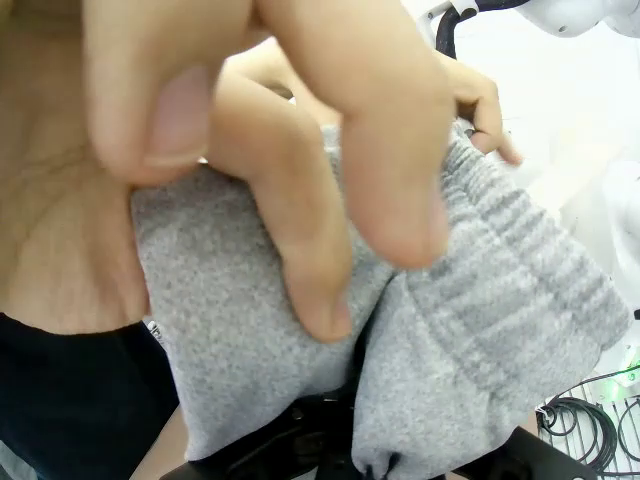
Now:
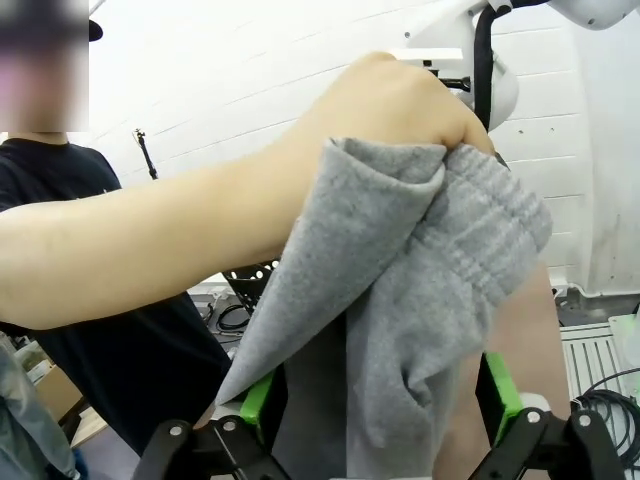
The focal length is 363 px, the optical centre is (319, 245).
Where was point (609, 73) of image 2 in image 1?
[569, 77]
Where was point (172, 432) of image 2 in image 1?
on the gripper
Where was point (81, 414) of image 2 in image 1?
hidden
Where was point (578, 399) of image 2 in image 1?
[543, 409]
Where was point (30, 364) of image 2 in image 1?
out of view
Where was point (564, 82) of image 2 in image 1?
[522, 86]
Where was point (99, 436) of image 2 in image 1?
hidden
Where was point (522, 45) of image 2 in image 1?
[480, 49]
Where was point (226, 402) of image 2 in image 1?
on the gripper
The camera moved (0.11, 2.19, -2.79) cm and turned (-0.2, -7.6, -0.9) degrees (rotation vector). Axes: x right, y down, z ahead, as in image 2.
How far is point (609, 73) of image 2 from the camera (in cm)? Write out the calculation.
Match in image 1: (569, 77)
Lens distortion: too large to triangulate
Depth ≈ 103.5 cm
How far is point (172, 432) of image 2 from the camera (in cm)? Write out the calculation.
Match in image 1: it moves with the camera, so can't triangulate
Depth ≈ 9.0 cm
